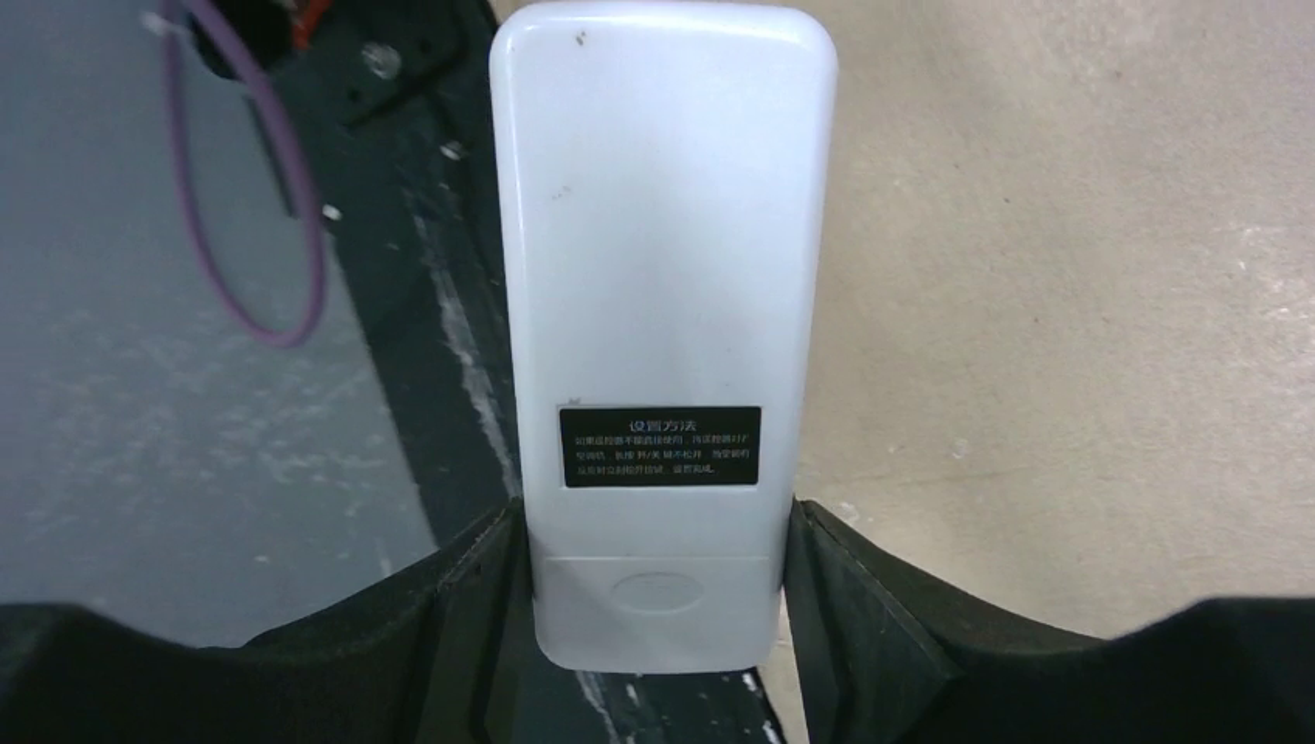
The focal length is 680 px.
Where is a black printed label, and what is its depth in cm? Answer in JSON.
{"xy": [627, 445], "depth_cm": 12.2}
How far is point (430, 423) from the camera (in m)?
0.29
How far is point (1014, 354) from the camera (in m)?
0.22
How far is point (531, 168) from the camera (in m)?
0.10
